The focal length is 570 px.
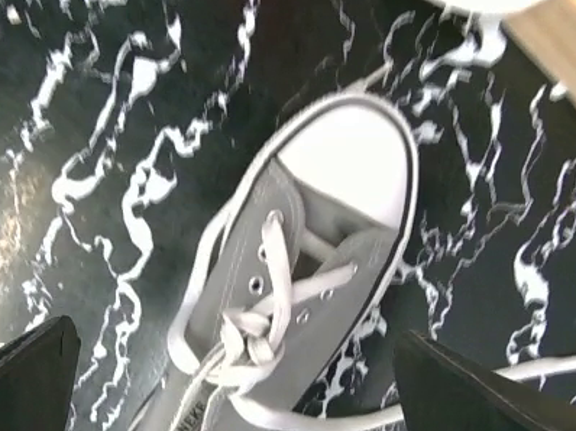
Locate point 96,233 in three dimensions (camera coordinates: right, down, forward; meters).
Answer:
(-0.108, 0.010, 0.310)

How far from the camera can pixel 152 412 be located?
26.5 centimetres

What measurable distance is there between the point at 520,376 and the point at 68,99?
29.9cm

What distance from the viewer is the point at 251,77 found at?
1.052ft

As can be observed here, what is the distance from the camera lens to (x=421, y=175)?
32.7cm

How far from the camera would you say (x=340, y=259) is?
10.70 inches

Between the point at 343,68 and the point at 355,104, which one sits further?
the point at 343,68

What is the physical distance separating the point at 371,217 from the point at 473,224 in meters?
0.08

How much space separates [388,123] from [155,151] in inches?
4.95

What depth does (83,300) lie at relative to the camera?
1.012ft

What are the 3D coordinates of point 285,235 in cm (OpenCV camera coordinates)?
(-0.1, 0.9, 26.4)

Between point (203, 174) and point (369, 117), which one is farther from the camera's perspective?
point (203, 174)

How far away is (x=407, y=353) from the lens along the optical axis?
0.14 m

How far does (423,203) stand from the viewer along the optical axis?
32.6cm

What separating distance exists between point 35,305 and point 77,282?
0.03 m

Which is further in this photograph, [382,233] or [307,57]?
[307,57]

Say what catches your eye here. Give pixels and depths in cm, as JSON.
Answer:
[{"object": "crossed knot", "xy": [238, 334], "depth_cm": 24.0}]

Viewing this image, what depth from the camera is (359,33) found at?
327 millimetres
